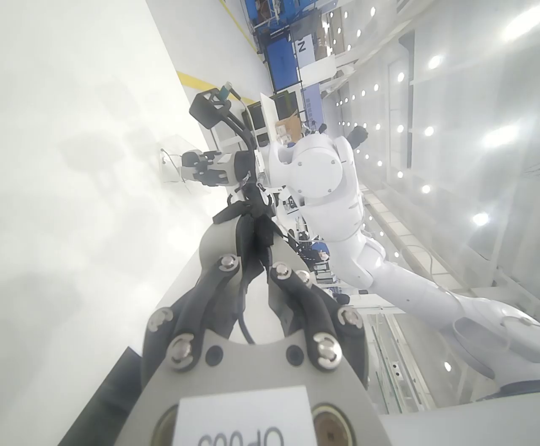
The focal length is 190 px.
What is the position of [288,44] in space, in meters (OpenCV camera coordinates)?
(0.798, -4.922, 5.238)

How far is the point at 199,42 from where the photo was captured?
6.722ft

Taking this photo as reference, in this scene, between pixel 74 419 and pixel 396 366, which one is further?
pixel 396 366

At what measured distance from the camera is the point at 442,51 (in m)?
4.600

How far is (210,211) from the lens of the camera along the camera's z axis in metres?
0.471

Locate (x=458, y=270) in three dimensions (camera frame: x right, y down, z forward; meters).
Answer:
(5.636, 1.382, 5.326)

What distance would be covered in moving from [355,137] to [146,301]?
2.532 meters

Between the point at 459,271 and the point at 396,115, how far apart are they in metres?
4.961

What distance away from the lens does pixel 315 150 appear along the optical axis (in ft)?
0.859

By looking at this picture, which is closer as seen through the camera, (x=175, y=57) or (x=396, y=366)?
(x=175, y=57)

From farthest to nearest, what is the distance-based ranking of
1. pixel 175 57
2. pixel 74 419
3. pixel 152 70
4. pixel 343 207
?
pixel 175 57 > pixel 152 70 > pixel 343 207 > pixel 74 419

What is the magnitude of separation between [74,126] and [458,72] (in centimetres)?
725.9

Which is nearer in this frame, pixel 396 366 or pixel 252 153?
pixel 252 153

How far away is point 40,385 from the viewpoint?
0.163 meters

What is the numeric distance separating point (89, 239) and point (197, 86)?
7.038 feet

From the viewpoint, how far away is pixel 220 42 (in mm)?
2647

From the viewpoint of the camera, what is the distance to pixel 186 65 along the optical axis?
1.723 metres

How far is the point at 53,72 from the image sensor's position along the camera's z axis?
0.705 ft

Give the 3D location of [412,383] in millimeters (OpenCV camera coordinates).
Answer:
(4102, 4324, 5039)

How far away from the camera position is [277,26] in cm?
490.5

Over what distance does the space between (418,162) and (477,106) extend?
5.460ft

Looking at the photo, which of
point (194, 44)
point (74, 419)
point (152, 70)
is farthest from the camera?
point (194, 44)

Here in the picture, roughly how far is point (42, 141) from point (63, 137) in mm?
23
